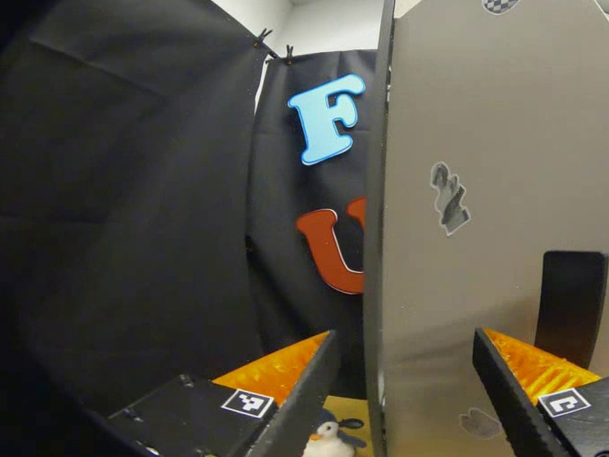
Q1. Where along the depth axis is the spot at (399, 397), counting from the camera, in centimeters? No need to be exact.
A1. Depth: 28 cm.

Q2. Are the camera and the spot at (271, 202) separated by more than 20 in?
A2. yep

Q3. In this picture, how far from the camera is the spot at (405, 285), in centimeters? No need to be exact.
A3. I'd estimate 26 cm.

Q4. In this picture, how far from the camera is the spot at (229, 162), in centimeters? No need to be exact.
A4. Depth: 87 cm.

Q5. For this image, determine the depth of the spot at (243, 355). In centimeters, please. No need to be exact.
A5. Approximately 89 cm.

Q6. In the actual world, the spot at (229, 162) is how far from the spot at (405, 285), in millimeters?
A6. Somewhere around 751 mm.

